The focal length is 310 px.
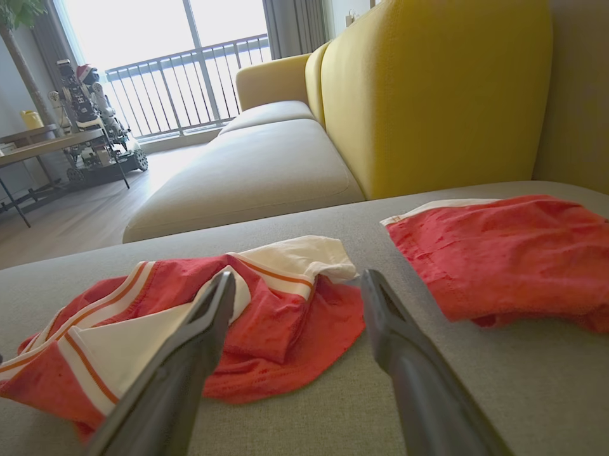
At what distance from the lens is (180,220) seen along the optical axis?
0.686 m

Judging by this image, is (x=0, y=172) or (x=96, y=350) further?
(x=0, y=172)

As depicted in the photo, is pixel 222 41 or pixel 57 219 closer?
pixel 57 219

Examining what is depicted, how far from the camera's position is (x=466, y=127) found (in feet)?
1.916

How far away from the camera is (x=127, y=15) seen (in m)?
3.547

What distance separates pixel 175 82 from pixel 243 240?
161.64 inches

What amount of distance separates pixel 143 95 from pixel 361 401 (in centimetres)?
452.1

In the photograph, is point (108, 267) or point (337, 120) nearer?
point (108, 267)

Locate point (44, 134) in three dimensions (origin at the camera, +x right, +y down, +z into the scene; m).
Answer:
(-2.256, -0.816, 2.638)

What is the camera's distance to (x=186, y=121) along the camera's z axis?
4.002 meters

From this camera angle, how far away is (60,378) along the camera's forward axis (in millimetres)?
175

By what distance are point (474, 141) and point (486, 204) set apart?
0.349 m

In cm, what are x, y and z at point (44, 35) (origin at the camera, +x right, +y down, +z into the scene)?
(-275.6, -206.0, 325.4)

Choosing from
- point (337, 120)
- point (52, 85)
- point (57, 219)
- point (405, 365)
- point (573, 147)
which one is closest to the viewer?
point (405, 365)

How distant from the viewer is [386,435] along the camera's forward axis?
177mm

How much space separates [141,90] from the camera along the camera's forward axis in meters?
3.832

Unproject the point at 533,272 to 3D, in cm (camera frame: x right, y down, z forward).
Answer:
(15.8, 3.1, 21.7)

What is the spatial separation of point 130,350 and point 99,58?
468.5 centimetres

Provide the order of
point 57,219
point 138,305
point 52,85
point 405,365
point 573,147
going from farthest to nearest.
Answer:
1. point 52,85
2. point 57,219
3. point 573,147
4. point 138,305
5. point 405,365

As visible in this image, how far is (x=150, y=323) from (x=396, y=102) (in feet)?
1.806

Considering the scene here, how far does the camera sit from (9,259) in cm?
157.5

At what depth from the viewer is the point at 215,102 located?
3920mm

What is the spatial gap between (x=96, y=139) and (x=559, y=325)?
339.4 cm
